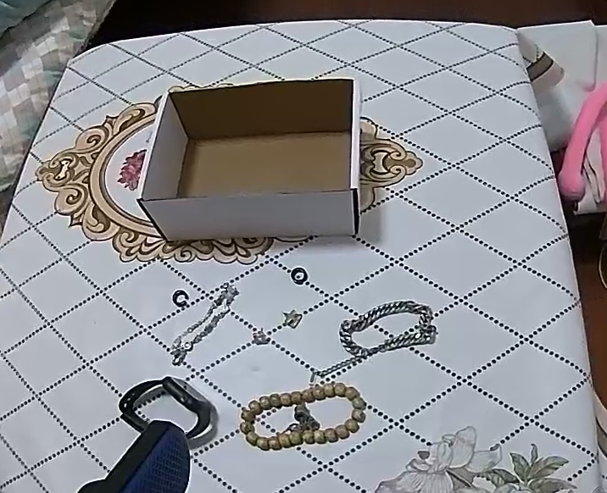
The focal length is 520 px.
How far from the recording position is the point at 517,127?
0.49 m

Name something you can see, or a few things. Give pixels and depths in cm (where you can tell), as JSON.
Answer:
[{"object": "diamond-pattern cloth", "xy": [488, 244], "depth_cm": 43.7}, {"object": "silver link bracelet", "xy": [388, 329]}, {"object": "wooden bead bracelet", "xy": [303, 415]}, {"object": "black band", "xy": [168, 402]}, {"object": "thin silver chain", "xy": [204, 324]}]

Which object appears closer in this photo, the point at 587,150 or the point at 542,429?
the point at 542,429

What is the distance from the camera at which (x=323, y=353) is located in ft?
1.35

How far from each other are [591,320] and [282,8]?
3.555ft

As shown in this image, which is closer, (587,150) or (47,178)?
(47,178)

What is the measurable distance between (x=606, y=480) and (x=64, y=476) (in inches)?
17.91

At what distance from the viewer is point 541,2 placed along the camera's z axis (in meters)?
1.25

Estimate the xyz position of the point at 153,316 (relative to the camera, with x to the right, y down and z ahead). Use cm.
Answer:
(-13.4, 5.9, 44.5)

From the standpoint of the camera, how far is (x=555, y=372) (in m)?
0.38

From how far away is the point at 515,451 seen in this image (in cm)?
35.6

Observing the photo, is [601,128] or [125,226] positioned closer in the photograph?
[125,226]

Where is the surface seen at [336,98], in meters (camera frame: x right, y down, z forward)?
(0.028, -0.137, 0.471)

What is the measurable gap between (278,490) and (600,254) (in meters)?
0.79

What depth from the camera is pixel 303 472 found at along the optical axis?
1.218ft

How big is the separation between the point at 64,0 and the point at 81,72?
190 mm

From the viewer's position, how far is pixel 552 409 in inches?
14.31

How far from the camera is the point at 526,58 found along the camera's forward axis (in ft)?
1.97
